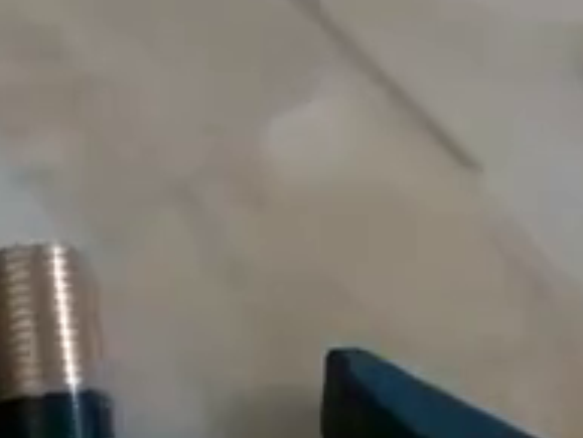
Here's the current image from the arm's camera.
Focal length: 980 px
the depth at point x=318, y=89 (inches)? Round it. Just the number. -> 5
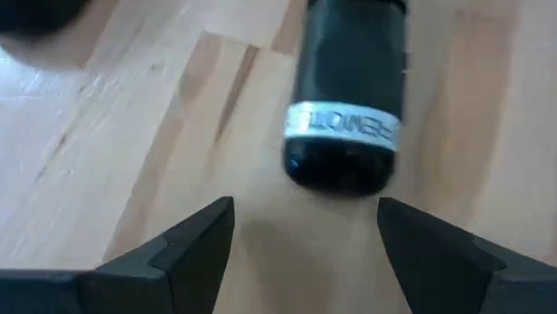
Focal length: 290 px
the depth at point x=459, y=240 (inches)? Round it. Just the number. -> 3
